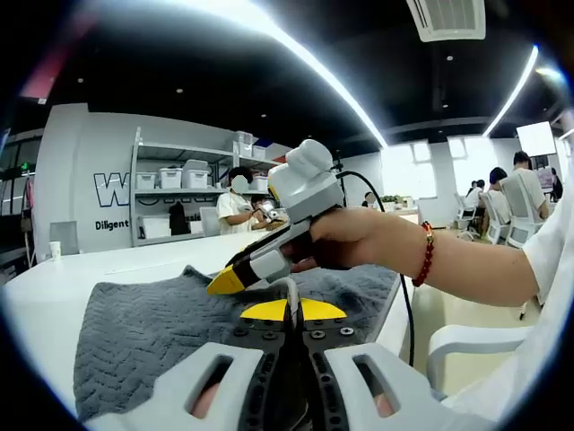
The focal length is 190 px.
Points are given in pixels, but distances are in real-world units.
[INFO] pixel (232, 71) → pixel (166, 212) length: 2.2m
[INFO] pixel (232, 71) depth from viewpoint: 1.9m
[INFO] distance from pixel (393, 97) to pixel (447, 152): 2.9m
